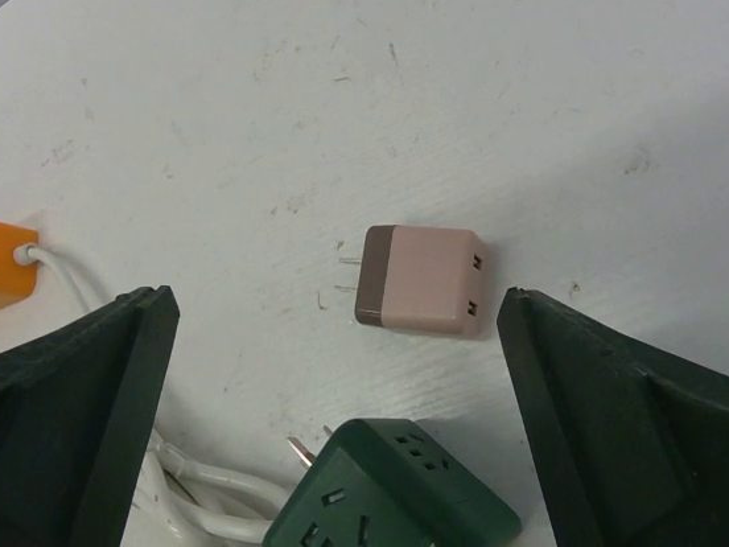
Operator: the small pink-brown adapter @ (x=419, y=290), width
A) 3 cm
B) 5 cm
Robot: B
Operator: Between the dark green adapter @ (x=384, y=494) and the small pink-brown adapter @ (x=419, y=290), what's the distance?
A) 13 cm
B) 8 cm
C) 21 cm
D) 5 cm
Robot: B
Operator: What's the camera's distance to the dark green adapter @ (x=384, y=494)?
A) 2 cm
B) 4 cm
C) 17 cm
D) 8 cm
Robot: C
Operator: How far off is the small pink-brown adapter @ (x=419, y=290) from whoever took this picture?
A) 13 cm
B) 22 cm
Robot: B
